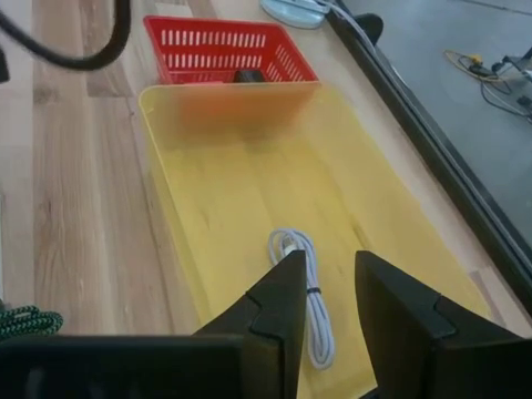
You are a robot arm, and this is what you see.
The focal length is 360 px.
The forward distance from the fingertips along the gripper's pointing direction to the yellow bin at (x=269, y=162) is 25.9 cm.
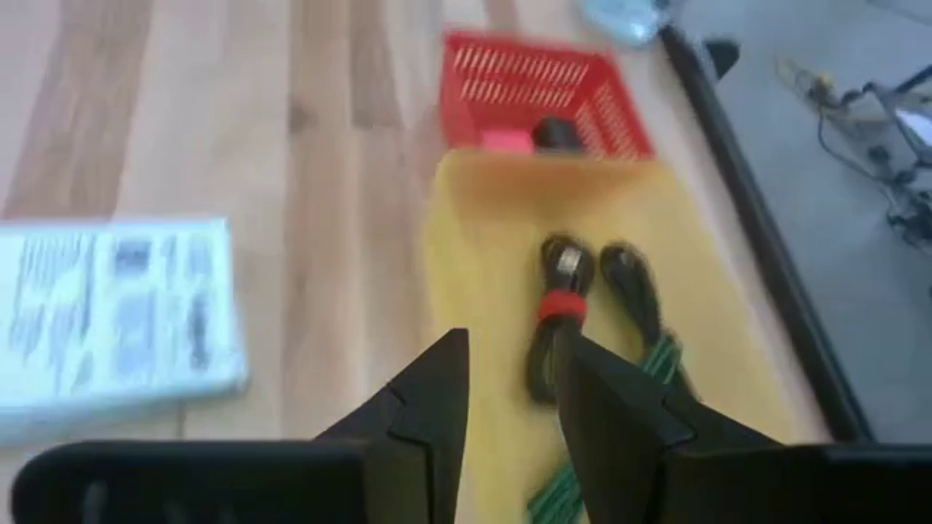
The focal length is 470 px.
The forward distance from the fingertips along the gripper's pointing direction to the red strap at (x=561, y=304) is 17.4 cm.
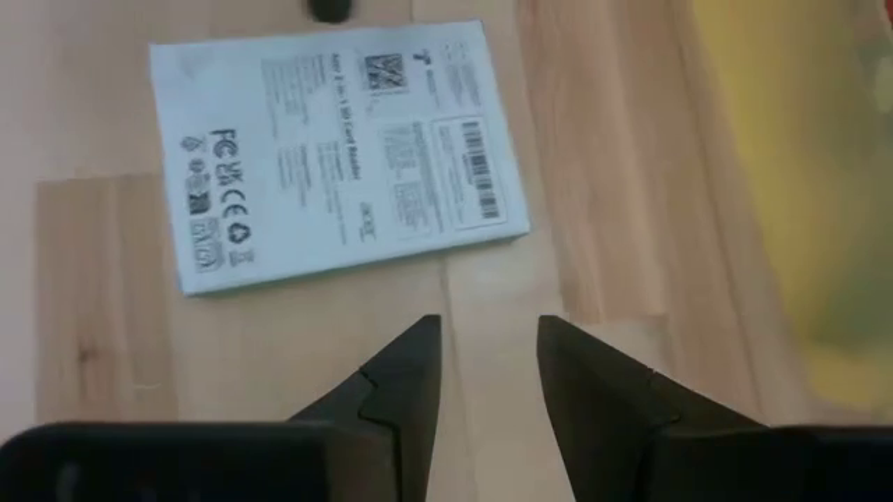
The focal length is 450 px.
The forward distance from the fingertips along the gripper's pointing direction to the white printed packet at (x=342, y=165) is 5.8 cm.
